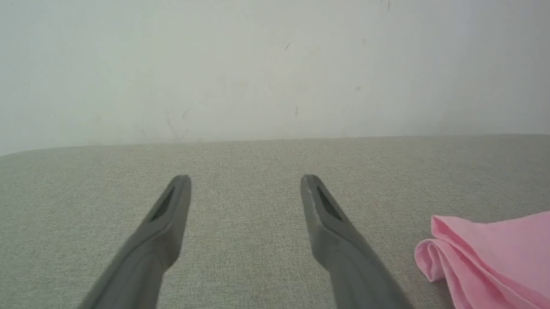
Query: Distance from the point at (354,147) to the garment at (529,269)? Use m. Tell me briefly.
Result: Roughly 0.248 metres.
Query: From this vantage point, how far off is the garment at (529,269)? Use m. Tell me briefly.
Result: 0.192 metres or so.
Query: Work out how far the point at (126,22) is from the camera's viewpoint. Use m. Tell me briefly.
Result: Estimated at 0.429 metres.
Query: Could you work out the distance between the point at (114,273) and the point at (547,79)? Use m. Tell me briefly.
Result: Close to 0.886 metres.
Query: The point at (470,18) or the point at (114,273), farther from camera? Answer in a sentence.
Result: That's the point at (470,18).
